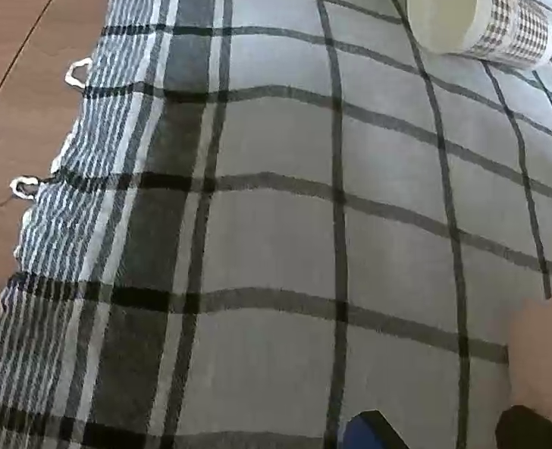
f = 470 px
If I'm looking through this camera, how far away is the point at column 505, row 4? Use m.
0.241 m

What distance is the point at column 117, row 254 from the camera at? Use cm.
17.5 cm

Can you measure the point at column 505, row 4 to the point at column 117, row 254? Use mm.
265 mm

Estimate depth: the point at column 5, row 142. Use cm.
19.7 cm

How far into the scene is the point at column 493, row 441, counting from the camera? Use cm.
17.0 cm

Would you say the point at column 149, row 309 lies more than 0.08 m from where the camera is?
Yes

